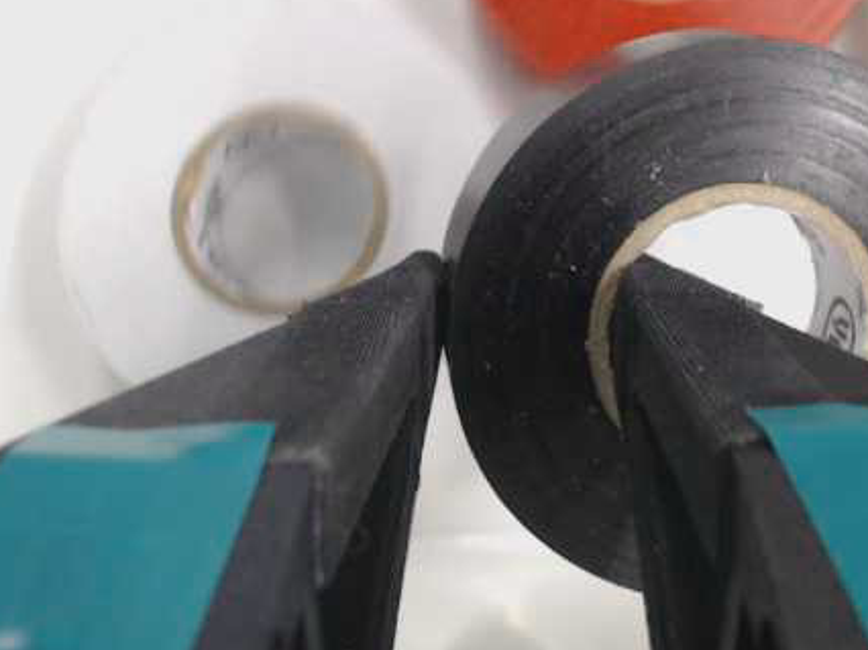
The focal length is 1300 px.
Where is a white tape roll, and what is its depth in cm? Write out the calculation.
Location: (261, 164)
Endpoints: (61, 251), (446, 69)
Apparent size = √((446 − 61)² + (251 − 69)²) = 426 px
True size ≈ 7.1 cm
Distance = focal length × true size / apparent size = 1300 × 7.1 / 426 = 21.7 cm
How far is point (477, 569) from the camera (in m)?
0.218
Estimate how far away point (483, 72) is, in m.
0.234
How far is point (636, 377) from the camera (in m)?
0.129
